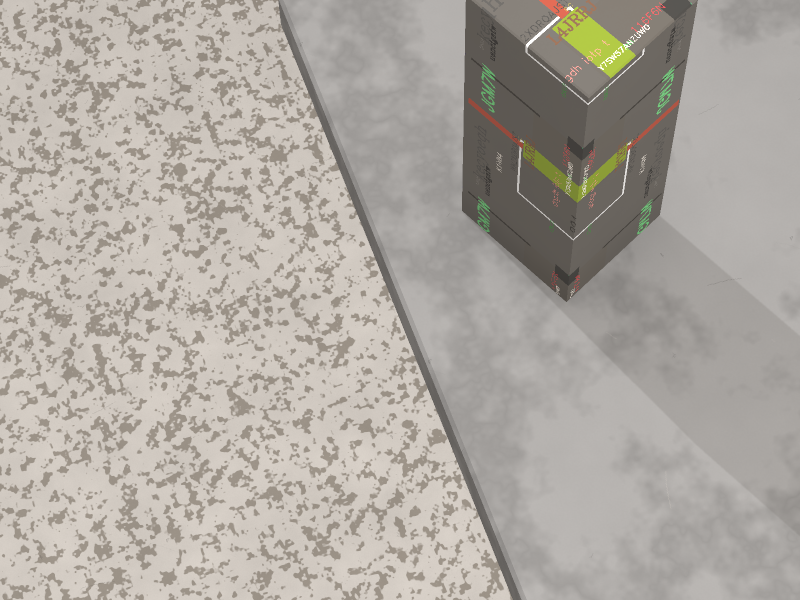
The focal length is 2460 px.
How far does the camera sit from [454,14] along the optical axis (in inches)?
50.37

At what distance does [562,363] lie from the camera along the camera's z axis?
3.917ft

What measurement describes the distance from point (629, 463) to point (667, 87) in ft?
0.618

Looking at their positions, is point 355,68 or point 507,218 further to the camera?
point 355,68

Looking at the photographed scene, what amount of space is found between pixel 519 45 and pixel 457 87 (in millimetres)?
219

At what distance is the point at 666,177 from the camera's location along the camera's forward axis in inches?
46.89

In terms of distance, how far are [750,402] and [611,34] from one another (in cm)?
23.1

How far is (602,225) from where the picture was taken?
1165 mm

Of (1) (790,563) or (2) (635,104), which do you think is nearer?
(2) (635,104)

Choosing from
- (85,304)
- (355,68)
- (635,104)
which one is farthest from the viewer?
(85,304)

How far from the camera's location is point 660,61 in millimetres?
1065

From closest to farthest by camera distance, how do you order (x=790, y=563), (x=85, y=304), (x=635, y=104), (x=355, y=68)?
(x=635, y=104) < (x=790, y=563) < (x=355, y=68) < (x=85, y=304)

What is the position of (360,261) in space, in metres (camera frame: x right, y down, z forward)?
(-0.033, -0.032, 2.070)

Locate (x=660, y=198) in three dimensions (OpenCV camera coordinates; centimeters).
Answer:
(12.8, -5.0, 120.8)

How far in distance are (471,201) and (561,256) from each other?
64 mm

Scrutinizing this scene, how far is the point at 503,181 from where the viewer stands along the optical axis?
116.1 cm

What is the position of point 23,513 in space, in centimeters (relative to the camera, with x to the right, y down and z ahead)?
(-30.3, 17.2, 197.8)

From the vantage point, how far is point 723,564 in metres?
1.149

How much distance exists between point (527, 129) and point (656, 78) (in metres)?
0.063

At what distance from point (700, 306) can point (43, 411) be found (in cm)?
92.5

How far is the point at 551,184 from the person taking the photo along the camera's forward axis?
1120mm

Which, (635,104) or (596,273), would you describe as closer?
(635,104)

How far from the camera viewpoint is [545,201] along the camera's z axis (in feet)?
3.737
